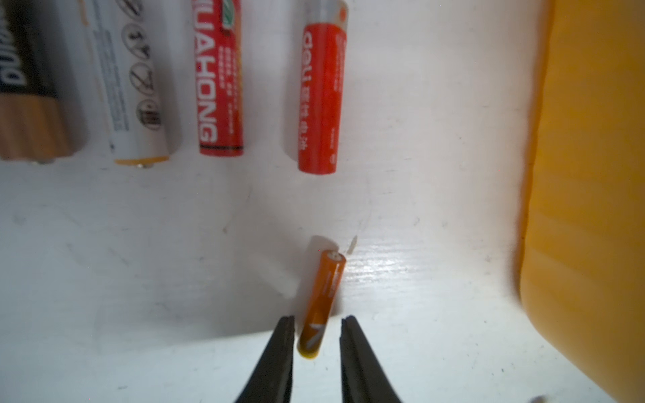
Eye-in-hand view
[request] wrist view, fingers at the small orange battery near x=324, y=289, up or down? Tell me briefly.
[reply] Go up.
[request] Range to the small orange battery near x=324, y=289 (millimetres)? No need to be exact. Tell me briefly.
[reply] Around 90 millimeters.
